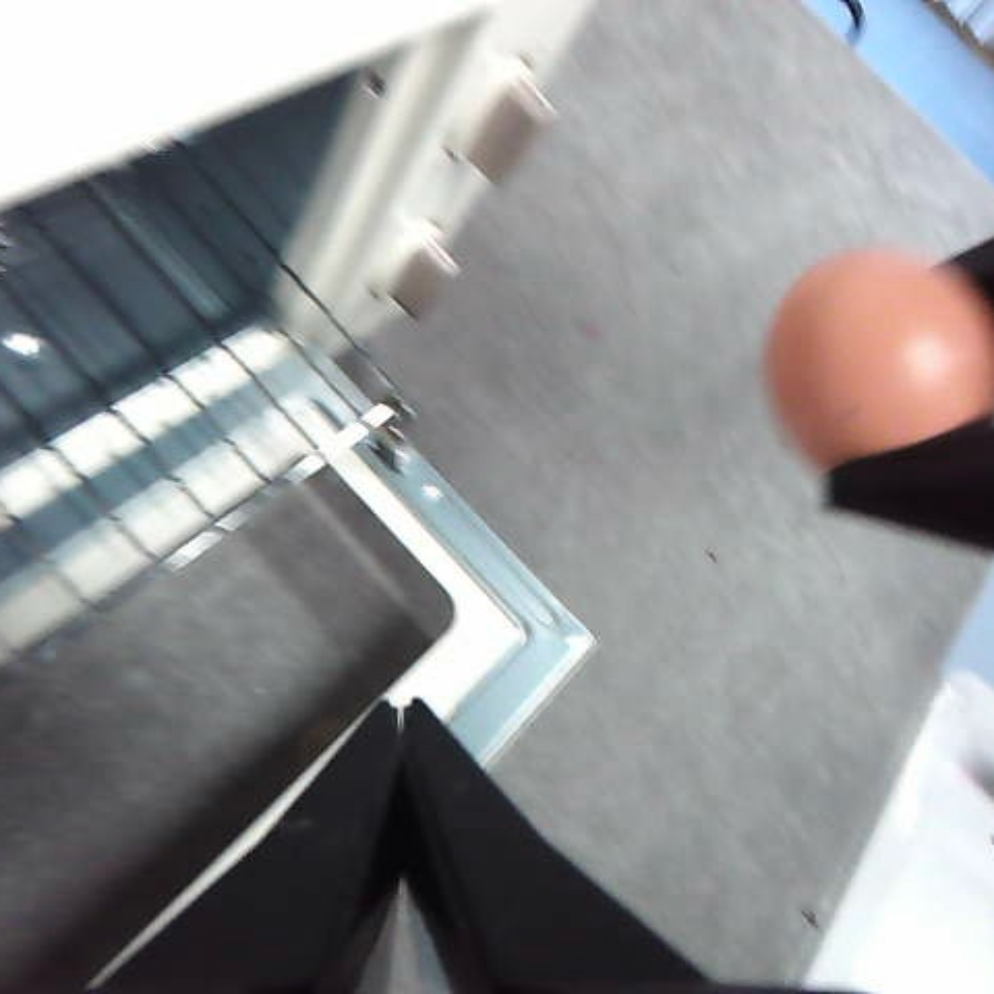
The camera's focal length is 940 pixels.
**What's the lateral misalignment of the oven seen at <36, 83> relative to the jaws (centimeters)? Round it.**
7 left

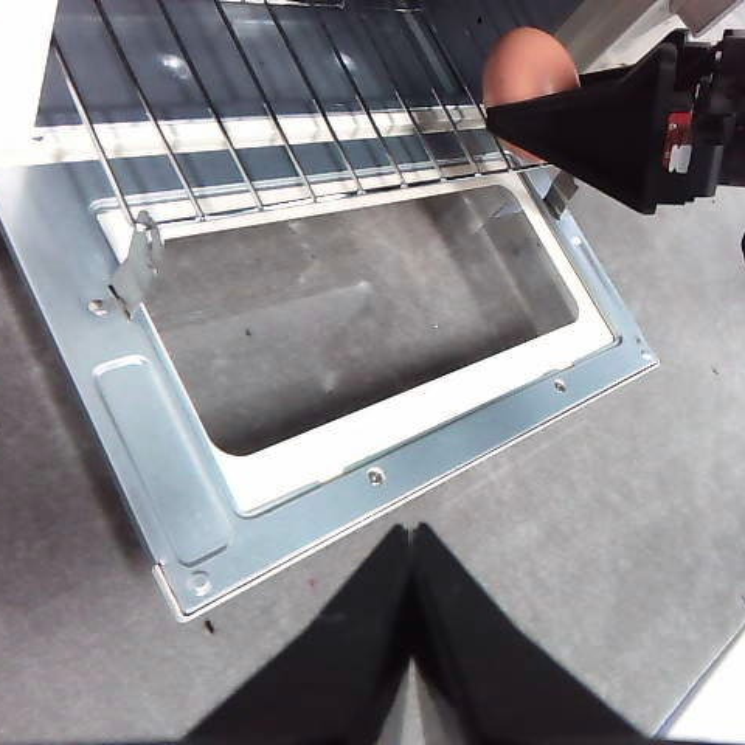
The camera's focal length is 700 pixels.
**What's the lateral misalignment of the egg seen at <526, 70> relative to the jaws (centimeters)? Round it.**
5 right

